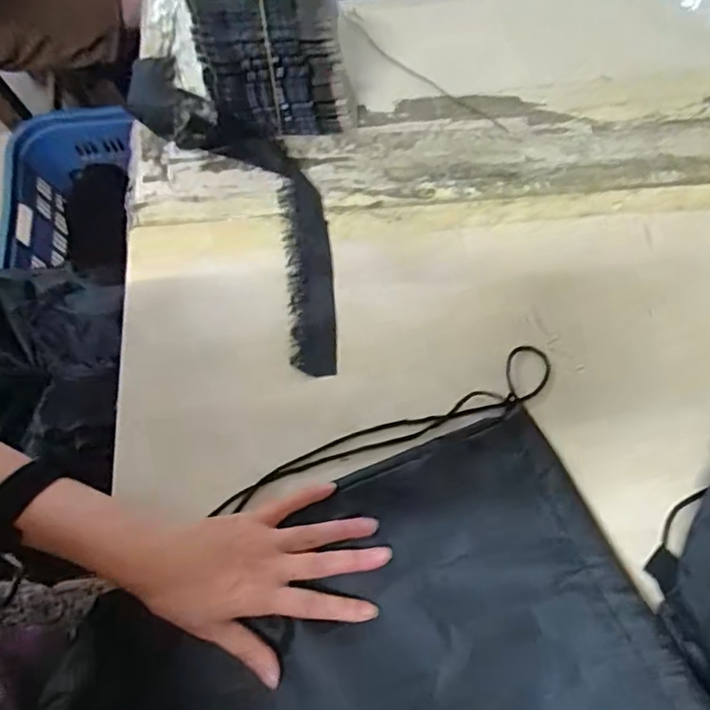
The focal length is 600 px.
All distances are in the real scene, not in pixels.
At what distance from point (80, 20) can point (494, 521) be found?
1176 millimetres

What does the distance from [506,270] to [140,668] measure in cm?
42.5

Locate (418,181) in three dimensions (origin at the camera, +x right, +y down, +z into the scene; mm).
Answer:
(62, -159, 565)

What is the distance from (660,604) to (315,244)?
1.314ft

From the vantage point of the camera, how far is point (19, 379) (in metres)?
0.751

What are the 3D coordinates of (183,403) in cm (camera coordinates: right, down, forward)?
(-13.2, 4.0, 48.9)

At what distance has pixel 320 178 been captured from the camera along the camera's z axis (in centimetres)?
57.7

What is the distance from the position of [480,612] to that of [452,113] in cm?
45.7

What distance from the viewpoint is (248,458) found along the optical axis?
1.542 feet

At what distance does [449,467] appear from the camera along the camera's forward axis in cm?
44.6

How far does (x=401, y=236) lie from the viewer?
542 mm

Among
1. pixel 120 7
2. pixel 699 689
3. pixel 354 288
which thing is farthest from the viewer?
pixel 120 7

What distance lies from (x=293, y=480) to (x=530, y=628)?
0.205 m

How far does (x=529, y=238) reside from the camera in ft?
1.730

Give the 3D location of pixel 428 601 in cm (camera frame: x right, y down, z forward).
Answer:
(5.5, 18.0, 42.2)

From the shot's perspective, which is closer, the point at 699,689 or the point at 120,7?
the point at 699,689

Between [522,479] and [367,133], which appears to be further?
[367,133]

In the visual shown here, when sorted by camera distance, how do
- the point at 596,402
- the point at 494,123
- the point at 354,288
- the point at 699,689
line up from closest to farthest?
the point at 699,689, the point at 596,402, the point at 354,288, the point at 494,123

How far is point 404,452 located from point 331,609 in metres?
0.125

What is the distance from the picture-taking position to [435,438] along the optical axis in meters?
0.464

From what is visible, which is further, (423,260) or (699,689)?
(423,260)

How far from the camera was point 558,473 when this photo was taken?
43.5 centimetres

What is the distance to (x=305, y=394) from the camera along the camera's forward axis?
489mm
